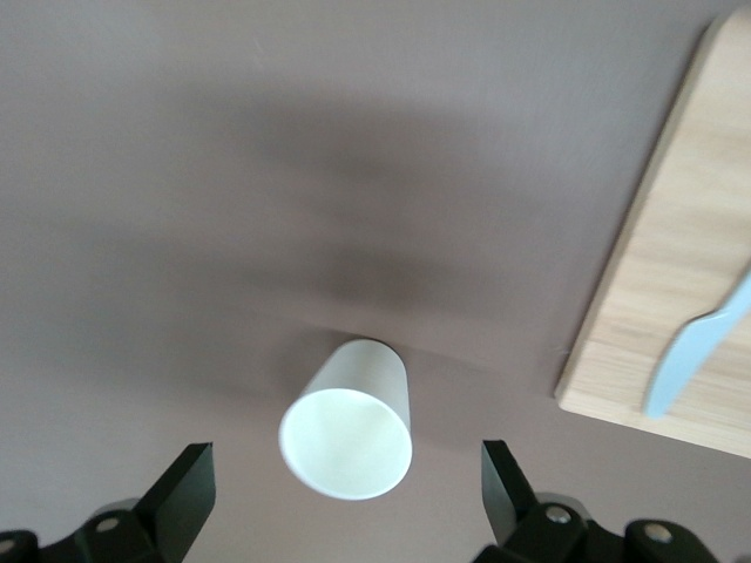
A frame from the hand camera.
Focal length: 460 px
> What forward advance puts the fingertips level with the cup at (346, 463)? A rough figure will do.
4in
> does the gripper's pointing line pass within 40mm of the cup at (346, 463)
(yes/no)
no
